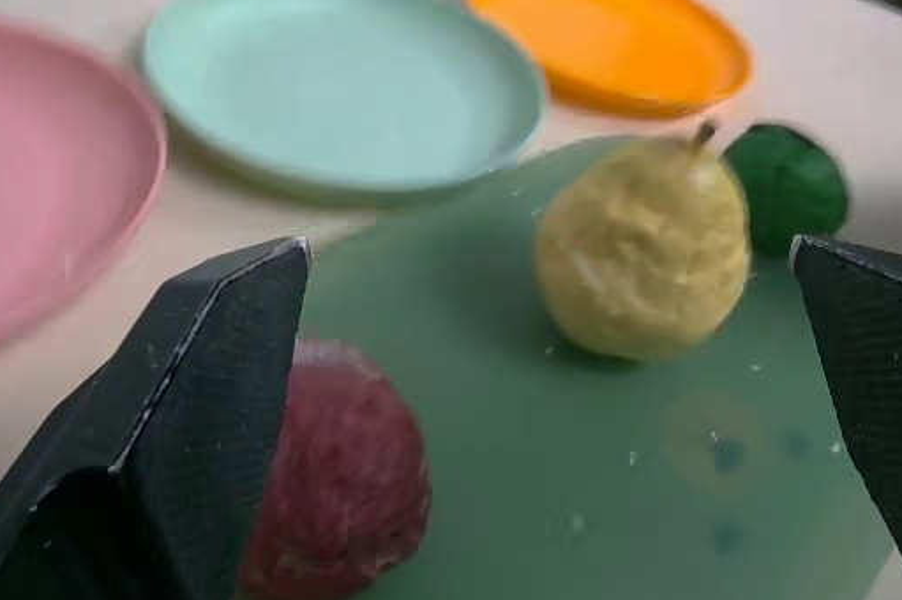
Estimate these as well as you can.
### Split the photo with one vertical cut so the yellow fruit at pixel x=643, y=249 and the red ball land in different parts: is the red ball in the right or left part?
Left.

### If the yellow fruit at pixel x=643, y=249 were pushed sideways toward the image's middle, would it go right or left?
Left.

